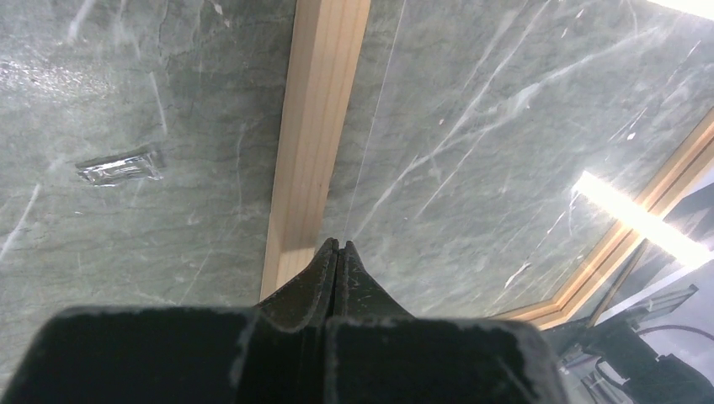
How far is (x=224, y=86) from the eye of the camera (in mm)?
119

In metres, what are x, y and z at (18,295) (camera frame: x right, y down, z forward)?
(-0.128, 0.035, 0.136)

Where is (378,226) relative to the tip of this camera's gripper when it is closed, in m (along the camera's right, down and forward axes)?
(0.018, -0.005, 0.046)

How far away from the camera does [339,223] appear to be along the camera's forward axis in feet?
0.596

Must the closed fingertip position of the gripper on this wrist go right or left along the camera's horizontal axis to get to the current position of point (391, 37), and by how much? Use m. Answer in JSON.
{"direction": "right", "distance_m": 0.019}

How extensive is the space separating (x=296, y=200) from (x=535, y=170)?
0.158m

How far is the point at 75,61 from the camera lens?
99 mm

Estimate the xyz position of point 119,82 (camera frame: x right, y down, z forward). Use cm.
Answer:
(-7.0, -3.6, 10.6)

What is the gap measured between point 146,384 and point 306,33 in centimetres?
10.4

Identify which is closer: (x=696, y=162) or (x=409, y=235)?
(x=409, y=235)

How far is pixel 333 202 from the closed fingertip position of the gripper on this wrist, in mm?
29

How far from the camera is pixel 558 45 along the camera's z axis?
165mm

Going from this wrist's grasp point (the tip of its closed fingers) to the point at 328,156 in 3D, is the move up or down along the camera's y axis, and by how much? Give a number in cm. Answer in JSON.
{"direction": "up", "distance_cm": 3.4}

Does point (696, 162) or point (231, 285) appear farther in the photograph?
point (696, 162)

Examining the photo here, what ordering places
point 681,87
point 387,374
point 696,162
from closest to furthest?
point 387,374, point 681,87, point 696,162

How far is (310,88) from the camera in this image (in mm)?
112

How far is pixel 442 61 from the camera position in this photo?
146 mm

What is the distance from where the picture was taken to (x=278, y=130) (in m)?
0.136

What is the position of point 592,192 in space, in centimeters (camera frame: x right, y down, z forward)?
(17.7, -0.9, 27.0)

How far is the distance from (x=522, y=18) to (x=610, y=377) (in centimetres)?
61.0

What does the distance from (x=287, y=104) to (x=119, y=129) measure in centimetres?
5.4

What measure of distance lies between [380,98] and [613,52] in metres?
0.132

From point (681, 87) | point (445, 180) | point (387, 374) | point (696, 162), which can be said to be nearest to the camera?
point (387, 374)

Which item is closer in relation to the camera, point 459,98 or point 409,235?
point 459,98

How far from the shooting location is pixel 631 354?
0.533m

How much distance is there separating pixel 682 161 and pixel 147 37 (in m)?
0.374

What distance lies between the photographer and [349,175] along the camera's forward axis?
0.164 m
